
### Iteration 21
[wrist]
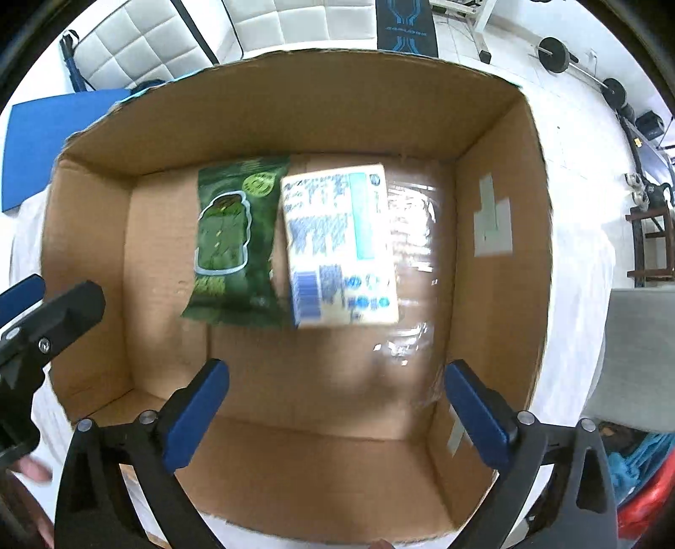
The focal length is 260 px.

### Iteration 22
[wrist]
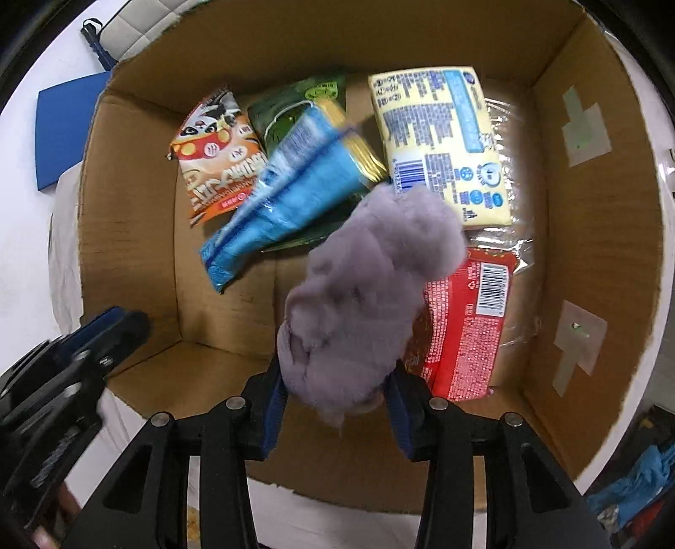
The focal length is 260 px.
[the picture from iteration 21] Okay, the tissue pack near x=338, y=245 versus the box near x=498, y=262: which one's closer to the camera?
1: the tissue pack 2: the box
2: the box
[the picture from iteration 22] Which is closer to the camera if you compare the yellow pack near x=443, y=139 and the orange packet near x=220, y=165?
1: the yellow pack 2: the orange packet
1: the yellow pack
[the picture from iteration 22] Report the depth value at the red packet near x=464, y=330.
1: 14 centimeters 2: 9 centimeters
1: 14 centimeters
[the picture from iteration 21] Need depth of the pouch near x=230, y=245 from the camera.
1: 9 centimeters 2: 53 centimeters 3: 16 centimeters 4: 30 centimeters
3: 16 centimeters
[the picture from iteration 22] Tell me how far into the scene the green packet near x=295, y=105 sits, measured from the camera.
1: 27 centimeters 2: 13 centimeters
2: 13 centimeters
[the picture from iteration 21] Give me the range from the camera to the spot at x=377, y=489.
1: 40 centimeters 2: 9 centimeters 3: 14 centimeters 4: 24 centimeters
3: 14 centimeters
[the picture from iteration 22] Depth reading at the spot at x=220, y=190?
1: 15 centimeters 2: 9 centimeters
1: 15 centimeters
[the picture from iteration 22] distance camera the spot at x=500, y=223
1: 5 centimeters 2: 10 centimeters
2: 10 centimeters
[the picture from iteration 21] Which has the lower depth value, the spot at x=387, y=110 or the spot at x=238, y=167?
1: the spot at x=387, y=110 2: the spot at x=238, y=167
1: the spot at x=387, y=110
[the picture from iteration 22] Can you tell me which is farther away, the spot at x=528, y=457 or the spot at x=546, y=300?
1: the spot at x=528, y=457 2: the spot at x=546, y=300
2: the spot at x=546, y=300
